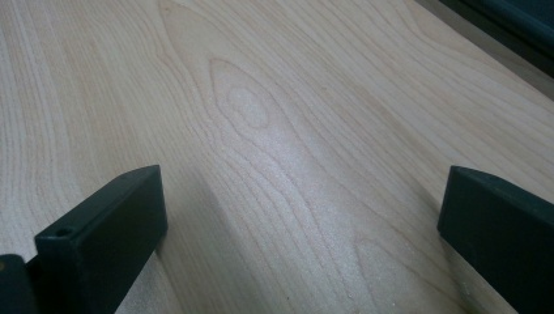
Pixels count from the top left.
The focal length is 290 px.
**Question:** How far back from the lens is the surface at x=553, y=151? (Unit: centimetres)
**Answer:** 11.9 centimetres

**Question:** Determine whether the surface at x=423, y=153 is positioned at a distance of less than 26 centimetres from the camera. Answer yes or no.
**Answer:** yes

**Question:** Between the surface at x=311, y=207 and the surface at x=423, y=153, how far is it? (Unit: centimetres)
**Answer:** 5.4 centimetres

